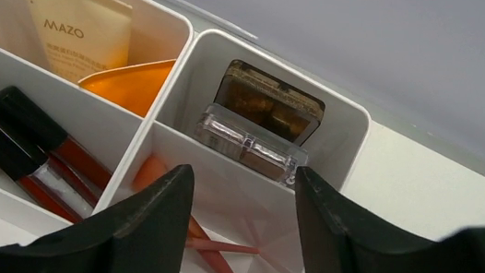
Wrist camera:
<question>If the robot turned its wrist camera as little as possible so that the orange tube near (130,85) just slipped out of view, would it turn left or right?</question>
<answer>right</answer>
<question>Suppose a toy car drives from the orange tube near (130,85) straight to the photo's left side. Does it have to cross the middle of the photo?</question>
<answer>no</answer>
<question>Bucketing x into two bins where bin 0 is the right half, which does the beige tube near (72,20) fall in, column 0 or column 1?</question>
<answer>column 1</answer>
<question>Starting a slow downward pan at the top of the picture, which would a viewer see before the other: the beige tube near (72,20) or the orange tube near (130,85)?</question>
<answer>the beige tube</answer>
